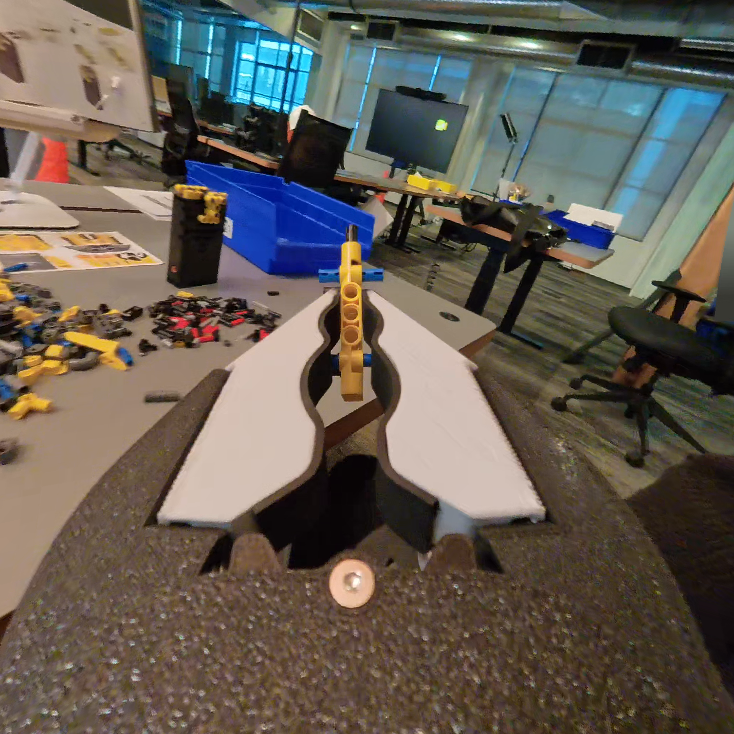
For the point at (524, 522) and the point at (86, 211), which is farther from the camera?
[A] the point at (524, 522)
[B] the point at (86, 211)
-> B
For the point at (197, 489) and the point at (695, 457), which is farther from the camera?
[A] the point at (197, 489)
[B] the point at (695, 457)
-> B
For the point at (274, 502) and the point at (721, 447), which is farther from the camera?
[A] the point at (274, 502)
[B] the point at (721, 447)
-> B
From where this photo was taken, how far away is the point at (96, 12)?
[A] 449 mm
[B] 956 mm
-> A
